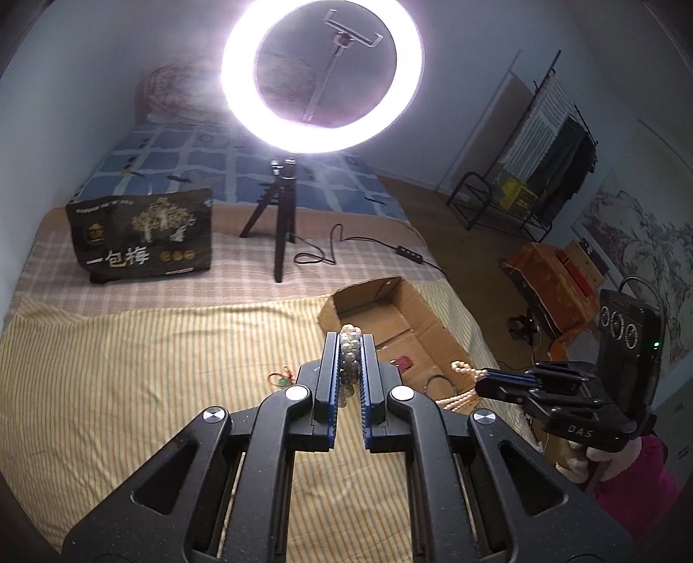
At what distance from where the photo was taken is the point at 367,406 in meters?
0.077

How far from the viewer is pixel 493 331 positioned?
1147 millimetres

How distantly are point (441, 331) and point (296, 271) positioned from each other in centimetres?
28.3

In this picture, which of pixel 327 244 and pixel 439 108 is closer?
pixel 327 244

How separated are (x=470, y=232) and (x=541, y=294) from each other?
2.388 feet

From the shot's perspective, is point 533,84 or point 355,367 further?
point 533,84

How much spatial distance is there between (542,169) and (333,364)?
2580mm

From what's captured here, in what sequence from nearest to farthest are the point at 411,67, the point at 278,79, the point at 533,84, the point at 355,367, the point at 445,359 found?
1. the point at 355,367
2. the point at 411,67
3. the point at 445,359
4. the point at 278,79
5. the point at 533,84

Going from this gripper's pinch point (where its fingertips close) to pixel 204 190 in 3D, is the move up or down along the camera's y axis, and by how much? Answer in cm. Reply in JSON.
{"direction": "up", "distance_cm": 14.8}

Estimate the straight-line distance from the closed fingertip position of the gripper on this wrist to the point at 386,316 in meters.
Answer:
0.359

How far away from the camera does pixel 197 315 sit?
0.344 meters

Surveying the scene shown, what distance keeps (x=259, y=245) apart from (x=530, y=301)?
173.5 centimetres

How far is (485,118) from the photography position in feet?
5.715

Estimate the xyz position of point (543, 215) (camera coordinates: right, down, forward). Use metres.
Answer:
(1.999, -0.587, 2.138)

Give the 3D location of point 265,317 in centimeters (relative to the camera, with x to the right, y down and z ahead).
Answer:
(-12.4, 6.6, 39.1)

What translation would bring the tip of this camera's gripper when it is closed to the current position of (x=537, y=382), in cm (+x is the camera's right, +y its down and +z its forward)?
(15.9, 5.6, 3.8)

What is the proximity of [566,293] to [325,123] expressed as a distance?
66.64 inches

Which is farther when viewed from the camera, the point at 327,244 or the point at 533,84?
the point at 533,84

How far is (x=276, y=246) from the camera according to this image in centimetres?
44.2

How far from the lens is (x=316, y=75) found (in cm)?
87.3

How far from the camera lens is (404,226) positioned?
2.547ft

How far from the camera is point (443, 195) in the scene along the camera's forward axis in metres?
2.242

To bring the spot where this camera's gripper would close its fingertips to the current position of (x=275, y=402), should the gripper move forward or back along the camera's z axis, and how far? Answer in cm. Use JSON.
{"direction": "back", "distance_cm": 5.8}

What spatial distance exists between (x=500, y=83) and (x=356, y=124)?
214.7 centimetres

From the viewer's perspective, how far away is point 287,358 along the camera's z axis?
36.2 cm

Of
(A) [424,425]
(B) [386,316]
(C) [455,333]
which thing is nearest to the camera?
(A) [424,425]

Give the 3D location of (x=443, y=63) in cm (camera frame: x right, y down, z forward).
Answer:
(66.1, -143.7, 131.2)
